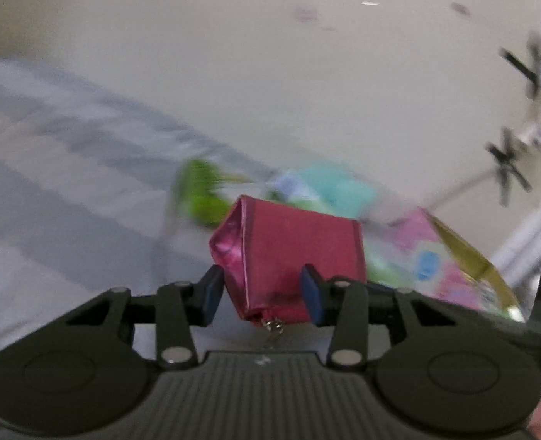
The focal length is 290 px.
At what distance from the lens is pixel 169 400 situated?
4.6cm

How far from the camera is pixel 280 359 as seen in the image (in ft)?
0.199

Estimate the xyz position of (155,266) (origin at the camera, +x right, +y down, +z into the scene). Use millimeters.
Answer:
(-77, 32, 181)

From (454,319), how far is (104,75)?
0.490 m

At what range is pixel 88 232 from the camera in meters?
0.169

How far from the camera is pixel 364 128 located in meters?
0.420

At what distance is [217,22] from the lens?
12.69 inches

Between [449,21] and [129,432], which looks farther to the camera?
[449,21]

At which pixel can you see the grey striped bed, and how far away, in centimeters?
(37, 204), 15.5 centimeters

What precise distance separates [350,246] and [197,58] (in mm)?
335

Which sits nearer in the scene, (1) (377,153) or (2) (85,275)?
(2) (85,275)

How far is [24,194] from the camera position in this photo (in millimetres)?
152

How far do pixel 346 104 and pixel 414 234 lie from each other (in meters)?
0.247

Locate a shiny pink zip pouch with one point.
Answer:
(292,254)

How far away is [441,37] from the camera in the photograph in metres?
0.323

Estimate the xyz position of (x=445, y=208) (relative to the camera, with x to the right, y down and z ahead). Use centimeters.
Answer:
(36.2, -2.0, 51.7)

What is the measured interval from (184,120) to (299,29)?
0.209 m

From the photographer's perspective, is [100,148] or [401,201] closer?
[100,148]

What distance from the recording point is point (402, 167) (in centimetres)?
46.1

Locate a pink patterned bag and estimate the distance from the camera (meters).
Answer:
[442,266], 0.349 meters
